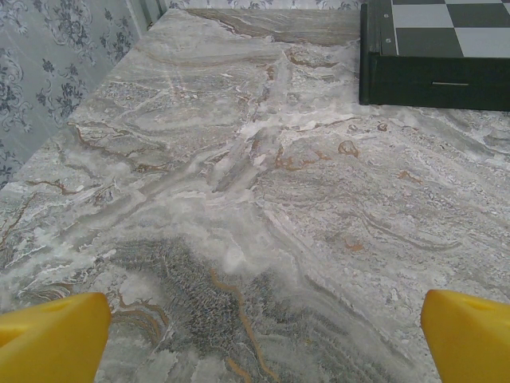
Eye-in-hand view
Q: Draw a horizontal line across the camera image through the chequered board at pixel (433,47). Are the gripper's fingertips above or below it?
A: below
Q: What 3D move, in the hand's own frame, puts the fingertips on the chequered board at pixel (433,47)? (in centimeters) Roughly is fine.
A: right 11 cm, up 7 cm, forward 16 cm
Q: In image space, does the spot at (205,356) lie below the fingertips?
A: yep
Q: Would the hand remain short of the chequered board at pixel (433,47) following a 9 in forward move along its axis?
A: nope
